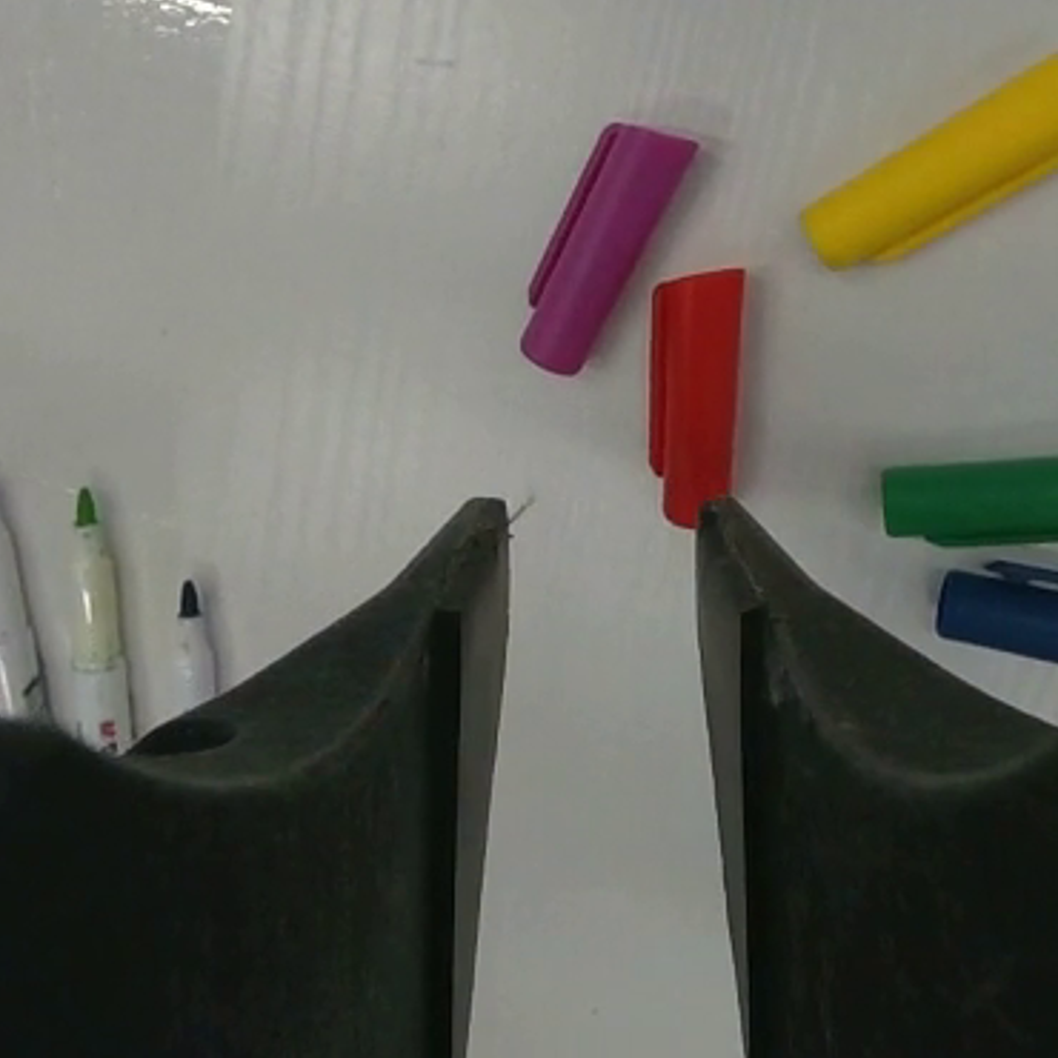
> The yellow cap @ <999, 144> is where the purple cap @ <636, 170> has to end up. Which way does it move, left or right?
Right
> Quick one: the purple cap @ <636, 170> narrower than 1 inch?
Yes
